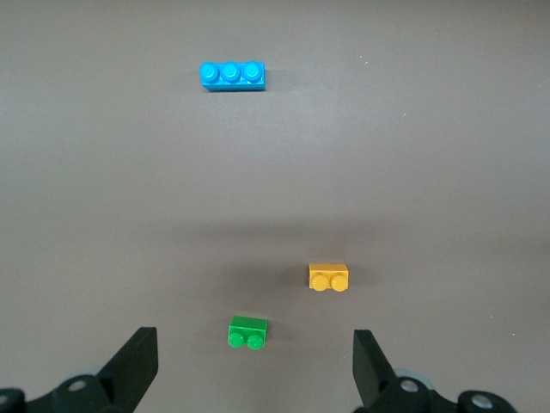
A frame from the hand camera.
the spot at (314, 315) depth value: 593 mm.
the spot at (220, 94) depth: 533 mm.
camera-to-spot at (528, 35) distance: 505 mm.
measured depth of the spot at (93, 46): 526 mm.
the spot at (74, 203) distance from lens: 571 mm.
